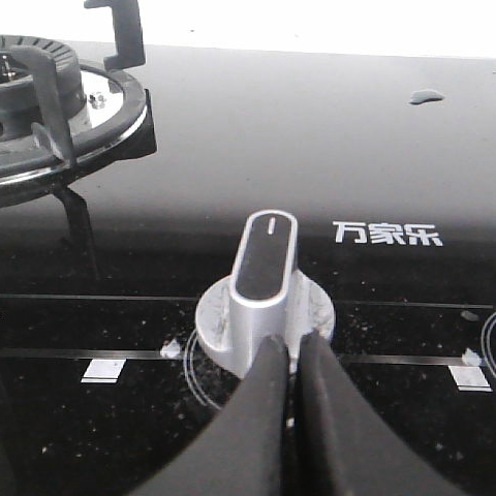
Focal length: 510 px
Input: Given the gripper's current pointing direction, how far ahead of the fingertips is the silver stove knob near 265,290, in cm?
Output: 1.8 cm
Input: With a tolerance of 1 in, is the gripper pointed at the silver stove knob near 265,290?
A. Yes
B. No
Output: A
